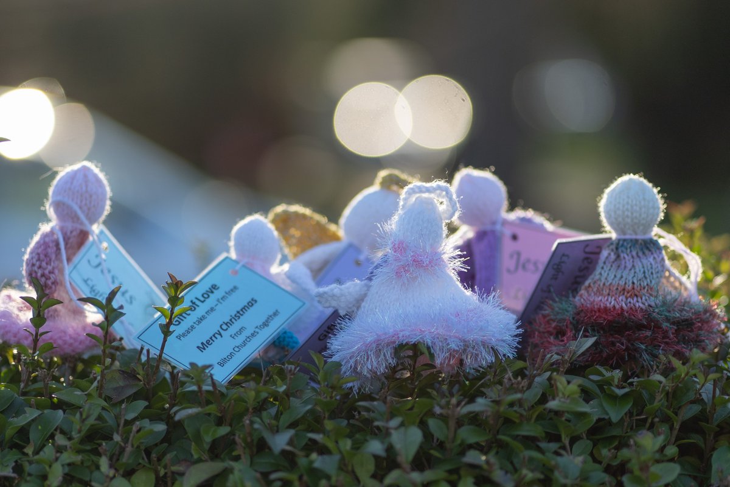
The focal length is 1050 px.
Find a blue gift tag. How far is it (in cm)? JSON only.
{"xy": [225, 319], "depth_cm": 51.1}
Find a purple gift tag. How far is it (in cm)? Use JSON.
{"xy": [565, 271], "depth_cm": 53.9}
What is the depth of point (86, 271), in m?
0.54
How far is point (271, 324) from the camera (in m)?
0.52
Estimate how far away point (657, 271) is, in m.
0.51
